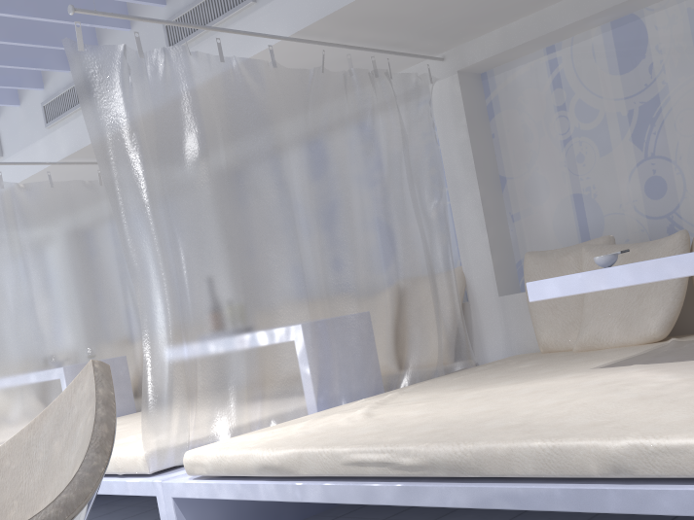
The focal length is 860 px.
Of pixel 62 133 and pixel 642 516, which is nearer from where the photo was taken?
pixel 642 516

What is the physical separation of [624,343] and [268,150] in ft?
5.55

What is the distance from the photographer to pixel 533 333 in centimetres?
425

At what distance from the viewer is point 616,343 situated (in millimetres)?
3609

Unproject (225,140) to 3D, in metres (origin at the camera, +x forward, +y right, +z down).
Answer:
(3.49, -0.48, -0.47)

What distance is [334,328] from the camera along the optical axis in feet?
12.3

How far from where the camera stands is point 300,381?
3.49m

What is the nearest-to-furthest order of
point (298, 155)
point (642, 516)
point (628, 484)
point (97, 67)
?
point (628, 484)
point (642, 516)
point (97, 67)
point (298, 155)

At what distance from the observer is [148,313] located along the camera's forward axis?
3164 millimetres

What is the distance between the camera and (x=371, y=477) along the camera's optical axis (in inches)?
92.4

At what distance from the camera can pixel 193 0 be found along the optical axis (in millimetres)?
4333

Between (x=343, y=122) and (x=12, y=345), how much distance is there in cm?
241

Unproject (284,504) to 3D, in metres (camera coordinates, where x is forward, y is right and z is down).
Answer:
(3.27, -0.24, 0.94)

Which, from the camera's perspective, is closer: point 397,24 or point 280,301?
point 280,301

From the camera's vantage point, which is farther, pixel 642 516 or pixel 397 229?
pixel 397 229

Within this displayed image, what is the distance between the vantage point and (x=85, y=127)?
5.19 m

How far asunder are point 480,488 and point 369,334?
1843mm

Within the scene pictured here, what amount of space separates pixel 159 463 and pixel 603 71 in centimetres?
268

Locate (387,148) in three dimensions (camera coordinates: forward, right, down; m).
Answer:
(4.09, 0.19, -0.53)

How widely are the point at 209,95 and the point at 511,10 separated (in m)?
1.51

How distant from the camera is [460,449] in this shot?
204cm

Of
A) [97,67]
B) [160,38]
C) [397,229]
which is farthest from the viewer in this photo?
[160,38]

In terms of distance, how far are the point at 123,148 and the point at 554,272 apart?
6.71 ft
